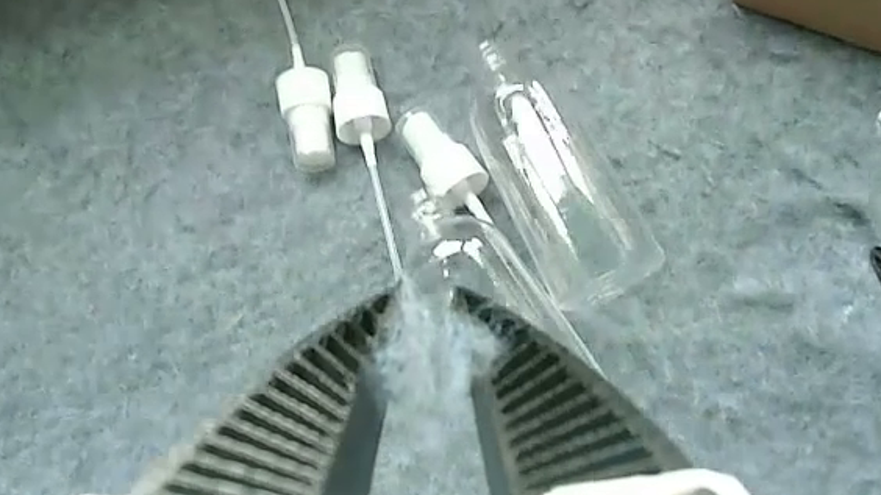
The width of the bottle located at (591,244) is 4.2 cm.
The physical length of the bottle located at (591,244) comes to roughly 10.5 cm.
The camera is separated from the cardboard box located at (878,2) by 26.5 cm.
